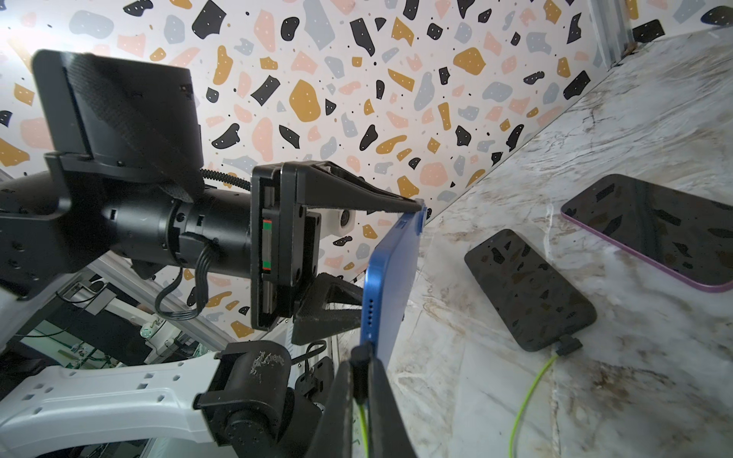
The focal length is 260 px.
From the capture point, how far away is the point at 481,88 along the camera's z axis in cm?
51.1

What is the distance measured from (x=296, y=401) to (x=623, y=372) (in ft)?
0.996

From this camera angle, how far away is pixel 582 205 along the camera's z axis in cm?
29.8

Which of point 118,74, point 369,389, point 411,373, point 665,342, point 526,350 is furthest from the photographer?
point 411,373

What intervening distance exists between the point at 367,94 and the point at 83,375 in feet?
1.726

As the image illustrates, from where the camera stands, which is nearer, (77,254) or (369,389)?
(369,389)

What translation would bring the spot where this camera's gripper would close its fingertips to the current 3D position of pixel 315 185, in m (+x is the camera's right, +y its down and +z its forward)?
(-0.026, -0.072, 0.047)

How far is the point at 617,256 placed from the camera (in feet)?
0.811

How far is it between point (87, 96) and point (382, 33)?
0.457 metres

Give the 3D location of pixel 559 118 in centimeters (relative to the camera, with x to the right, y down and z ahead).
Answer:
(35.2, -18.0, 45.5)

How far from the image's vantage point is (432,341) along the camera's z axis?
0.312 metres

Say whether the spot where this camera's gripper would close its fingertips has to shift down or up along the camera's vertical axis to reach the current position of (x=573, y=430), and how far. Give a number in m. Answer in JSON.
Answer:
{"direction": "down", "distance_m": 0.088}

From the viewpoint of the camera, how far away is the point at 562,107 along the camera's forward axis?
21.39 inches

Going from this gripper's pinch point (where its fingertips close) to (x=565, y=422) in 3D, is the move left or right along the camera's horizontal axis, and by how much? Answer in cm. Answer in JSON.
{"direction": "right", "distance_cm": 15.3}

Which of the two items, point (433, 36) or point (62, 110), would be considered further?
point (433, 36)

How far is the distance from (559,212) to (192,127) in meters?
0.392

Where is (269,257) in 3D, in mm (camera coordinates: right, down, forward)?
(-55, 17, 155)

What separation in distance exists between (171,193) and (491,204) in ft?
1.367

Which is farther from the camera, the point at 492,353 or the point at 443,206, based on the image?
the point at 443,206

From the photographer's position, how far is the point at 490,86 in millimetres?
511

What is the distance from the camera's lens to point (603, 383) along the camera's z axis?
19.5 cm

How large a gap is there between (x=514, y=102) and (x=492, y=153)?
0.099 meters

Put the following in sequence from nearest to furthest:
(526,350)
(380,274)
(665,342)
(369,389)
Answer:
(369,389)
(380,274)
(665,342)
(526,350)

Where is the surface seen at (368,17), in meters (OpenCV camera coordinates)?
(0.013, -0.343, 0.450)

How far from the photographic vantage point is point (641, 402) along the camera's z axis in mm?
176

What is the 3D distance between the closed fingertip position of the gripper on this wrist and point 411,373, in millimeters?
240

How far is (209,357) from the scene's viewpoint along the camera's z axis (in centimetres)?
27.5
